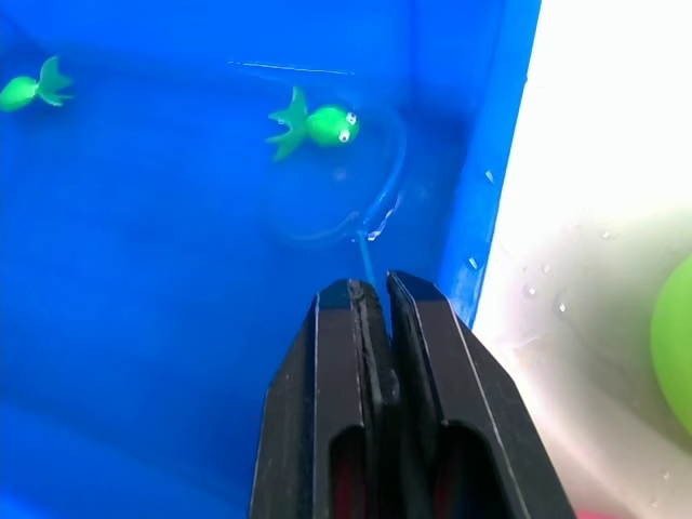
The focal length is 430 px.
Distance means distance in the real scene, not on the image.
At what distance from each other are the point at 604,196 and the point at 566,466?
114 mm

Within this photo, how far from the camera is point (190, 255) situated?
175 mm

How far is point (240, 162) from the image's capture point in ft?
0.602

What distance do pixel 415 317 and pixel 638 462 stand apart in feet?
0.444

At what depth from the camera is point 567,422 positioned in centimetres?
15.7

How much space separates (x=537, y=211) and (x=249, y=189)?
0.124 m

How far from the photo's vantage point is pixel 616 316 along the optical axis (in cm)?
16.7

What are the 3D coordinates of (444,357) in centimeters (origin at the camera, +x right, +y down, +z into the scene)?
(1.5, 1.5, 6.4)

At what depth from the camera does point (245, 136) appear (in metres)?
0.186

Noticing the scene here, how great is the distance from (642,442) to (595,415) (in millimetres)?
17

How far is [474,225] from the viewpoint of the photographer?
10.7 centimetres

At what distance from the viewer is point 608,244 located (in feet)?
0.584

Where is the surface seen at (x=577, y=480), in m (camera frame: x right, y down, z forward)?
(0.083, 0.080, 0.149)

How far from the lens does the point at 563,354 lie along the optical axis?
0.165 metres

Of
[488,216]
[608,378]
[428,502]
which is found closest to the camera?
[428,502]

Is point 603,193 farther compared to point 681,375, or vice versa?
point 603,193

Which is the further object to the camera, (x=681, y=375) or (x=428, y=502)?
(x=681, y=375)

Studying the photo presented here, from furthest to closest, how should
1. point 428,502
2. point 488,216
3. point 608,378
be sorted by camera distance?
point 608,378 > point 488,216 > point 428,502

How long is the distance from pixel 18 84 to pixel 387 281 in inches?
8.71

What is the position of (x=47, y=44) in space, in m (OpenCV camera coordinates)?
(-0.153, -0.108, 0.213)

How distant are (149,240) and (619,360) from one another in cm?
19.6

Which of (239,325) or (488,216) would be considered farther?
(239,325)

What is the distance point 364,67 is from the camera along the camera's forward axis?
17.2cm
